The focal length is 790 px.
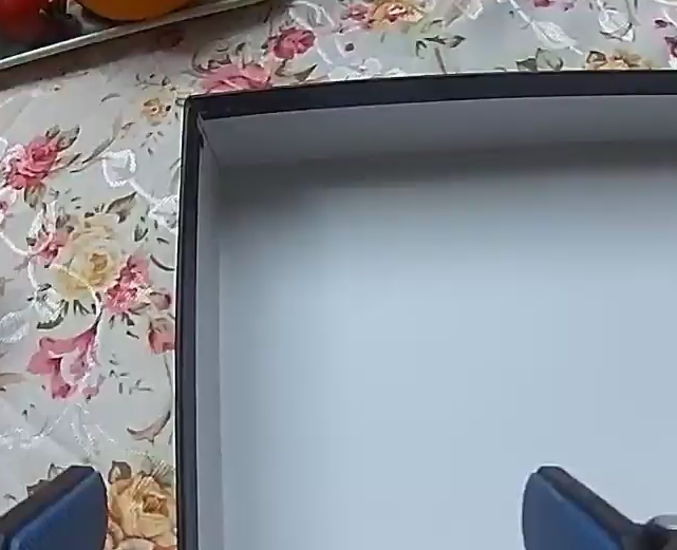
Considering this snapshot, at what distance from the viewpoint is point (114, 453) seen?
0.241m

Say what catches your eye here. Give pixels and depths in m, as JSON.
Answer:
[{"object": "shallow box", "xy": [620, 109], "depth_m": 0.253}]

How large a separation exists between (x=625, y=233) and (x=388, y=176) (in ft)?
0.279

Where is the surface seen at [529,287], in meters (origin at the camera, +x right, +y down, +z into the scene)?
(0.063, 0.004, 0.254)

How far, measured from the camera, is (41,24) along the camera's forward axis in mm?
298

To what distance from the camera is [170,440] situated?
24.3 centimetres

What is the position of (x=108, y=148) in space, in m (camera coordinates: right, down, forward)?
(-0.087, -0.049, 0.289)

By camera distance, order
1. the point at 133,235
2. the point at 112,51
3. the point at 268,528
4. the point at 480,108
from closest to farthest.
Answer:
the point at 268,528 → the point at 480,108 → the point at 133,235 → the point at 112,51

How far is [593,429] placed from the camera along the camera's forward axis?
234 mm

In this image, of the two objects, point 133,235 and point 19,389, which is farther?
point 133,235

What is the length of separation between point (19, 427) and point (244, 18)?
0.605 feet

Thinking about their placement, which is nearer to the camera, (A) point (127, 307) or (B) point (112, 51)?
(A) point (127, 307)

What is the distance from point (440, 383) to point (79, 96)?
183 millimetres

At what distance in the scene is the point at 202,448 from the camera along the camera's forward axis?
0.717 ft

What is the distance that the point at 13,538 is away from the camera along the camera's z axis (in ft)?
0.324

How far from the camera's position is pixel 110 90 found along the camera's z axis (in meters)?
0.301

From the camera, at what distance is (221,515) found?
0.230m

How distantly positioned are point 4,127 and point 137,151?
63 mm
